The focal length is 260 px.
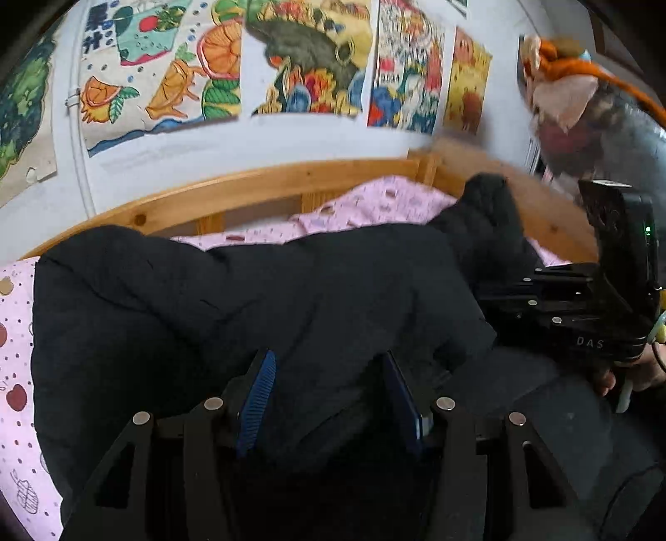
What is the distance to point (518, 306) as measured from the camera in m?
0.149

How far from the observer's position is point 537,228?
1.294ft

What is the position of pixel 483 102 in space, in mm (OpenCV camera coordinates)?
(544, -667, 602)

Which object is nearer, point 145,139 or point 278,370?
point 278,370

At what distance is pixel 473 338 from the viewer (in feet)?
0.450

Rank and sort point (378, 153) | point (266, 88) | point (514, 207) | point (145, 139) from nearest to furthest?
point (514, 207)
point (145, 139)
point (266, 88)
point (378, 153)

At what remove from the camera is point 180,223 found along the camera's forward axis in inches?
12.93

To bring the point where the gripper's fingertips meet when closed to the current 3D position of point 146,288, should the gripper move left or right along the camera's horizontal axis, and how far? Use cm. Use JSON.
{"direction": "left", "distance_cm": 8.9}

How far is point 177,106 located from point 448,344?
43.7 cm

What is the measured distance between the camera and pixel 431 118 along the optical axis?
1.786ft

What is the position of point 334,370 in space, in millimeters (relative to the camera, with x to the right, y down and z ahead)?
(2, 37, 115)

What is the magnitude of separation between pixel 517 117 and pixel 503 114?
0.730 feet

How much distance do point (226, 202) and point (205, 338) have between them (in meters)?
0.300

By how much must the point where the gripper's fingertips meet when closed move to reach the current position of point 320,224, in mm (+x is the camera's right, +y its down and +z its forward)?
(-10, -113, 167)

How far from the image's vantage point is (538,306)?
0.137 meters

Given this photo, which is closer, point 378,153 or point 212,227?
point 212,227

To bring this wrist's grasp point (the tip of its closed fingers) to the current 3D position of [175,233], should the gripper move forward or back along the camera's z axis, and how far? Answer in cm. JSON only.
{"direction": "forward", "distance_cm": 20.4}

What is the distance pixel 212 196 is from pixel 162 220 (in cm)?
8.2

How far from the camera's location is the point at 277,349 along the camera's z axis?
11.7 centimetres

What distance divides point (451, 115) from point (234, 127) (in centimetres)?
62.4

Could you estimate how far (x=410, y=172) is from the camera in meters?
0.536

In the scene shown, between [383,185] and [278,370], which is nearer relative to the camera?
[278,370]

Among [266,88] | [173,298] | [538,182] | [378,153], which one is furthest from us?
[378,153]

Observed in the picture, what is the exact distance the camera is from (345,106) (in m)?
0.413

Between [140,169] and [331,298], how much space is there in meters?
0.378

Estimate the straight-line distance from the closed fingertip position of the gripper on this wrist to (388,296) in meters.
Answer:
0.047

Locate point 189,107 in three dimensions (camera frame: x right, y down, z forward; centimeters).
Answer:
(-20.8, -27.4, 26.8)
